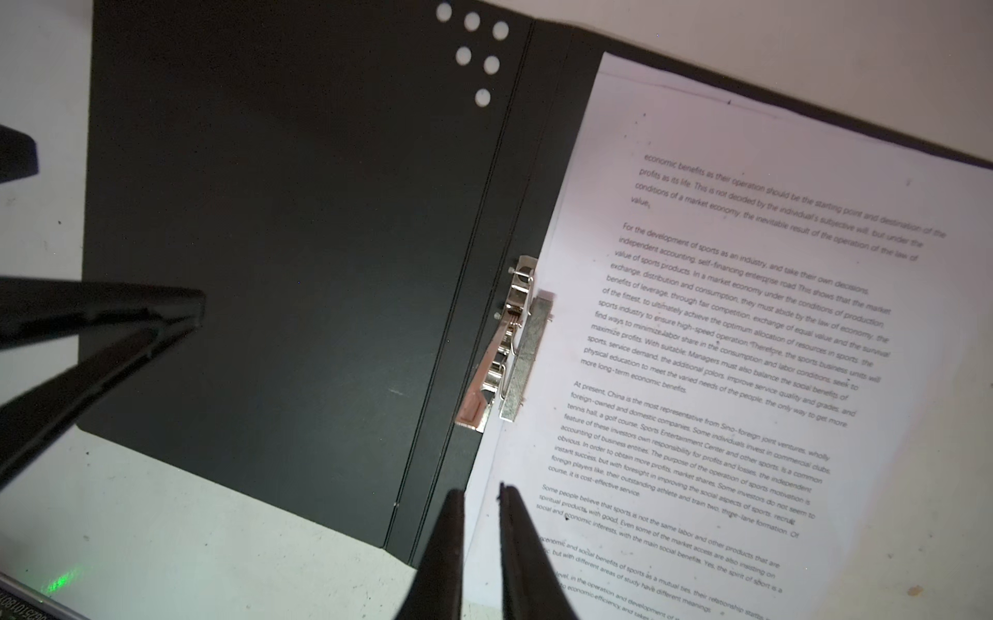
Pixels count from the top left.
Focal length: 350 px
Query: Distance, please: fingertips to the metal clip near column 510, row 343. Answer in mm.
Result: 102 mm
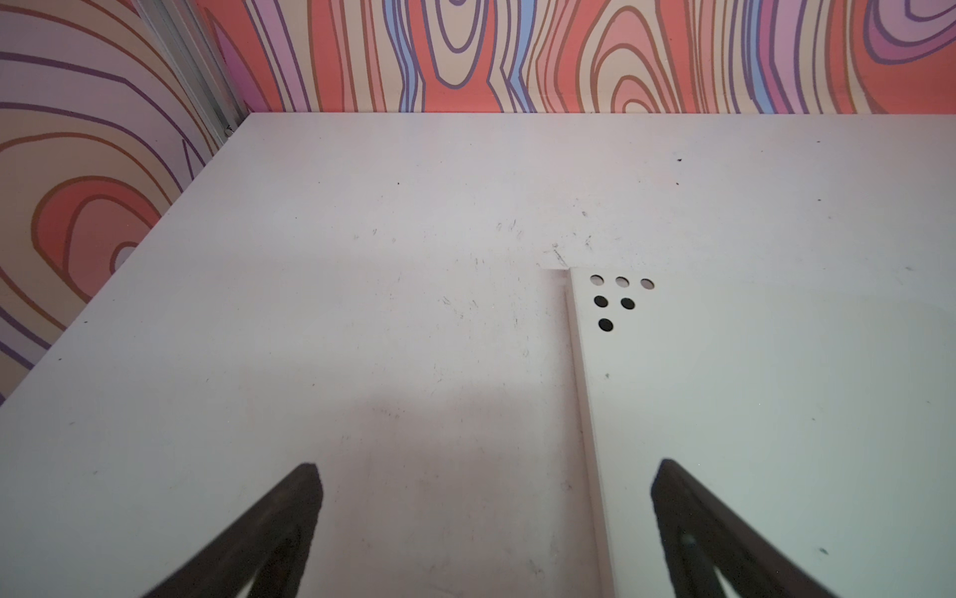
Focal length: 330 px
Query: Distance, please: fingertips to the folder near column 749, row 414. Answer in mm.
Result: 153 mm
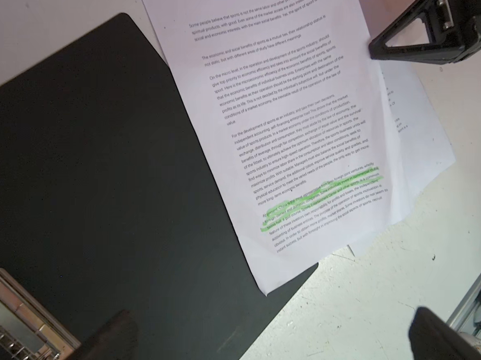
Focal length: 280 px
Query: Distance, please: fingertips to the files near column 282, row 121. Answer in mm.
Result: 229 mm
